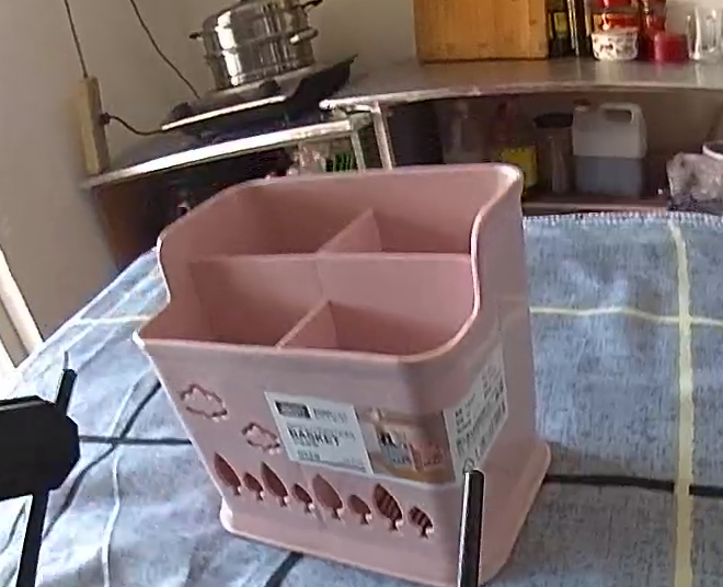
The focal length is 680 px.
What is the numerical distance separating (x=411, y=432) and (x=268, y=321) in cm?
9.8

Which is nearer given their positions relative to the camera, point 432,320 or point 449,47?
point 432,320

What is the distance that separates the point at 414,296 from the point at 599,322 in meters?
0.20

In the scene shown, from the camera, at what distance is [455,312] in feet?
0.79

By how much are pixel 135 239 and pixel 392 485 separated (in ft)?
5.07

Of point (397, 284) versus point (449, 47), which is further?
point (449, 47)

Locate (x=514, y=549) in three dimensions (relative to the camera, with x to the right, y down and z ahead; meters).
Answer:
(0.062, 0.103, 0.256)

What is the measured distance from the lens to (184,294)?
0.988 feet

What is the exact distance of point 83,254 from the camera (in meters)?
1.53

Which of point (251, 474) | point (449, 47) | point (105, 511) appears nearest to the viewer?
point (251, 474)

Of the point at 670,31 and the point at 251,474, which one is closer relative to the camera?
the point at 251,474

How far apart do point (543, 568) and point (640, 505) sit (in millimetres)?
54

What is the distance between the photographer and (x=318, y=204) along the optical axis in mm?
308

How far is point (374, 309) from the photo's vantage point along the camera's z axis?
0.26 meters

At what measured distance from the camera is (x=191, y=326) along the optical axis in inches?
11.91

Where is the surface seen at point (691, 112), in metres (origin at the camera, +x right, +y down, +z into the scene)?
(0.727, -0.460, 1.394)

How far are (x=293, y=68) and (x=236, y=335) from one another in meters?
1.24

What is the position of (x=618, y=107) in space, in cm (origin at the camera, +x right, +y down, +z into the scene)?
(52.9, -42.8, 135.7)

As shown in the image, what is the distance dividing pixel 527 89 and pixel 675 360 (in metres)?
0.89

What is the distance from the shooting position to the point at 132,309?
1.969 ft

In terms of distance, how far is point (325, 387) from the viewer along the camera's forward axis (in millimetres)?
227

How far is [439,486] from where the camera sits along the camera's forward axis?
229mm

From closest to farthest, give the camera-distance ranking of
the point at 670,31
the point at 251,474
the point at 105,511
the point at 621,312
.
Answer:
the point at 251,474 → the point at 105,511 → the point at 621,312 → the point at 670,31
